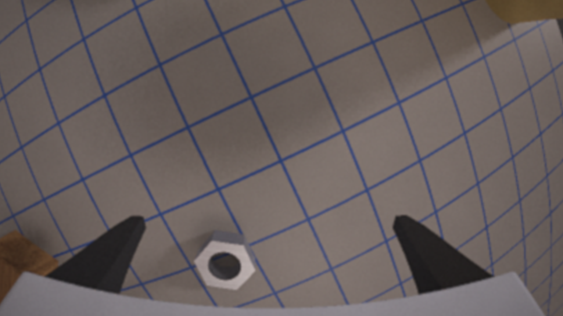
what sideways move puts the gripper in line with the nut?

Left 24 mm.

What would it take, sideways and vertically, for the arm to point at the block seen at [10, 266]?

Left 140 mm, down 47 mm.

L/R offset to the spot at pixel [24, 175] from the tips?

Left 144 mm.

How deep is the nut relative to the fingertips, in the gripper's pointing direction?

25 mm.

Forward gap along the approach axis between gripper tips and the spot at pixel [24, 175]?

40 mm.

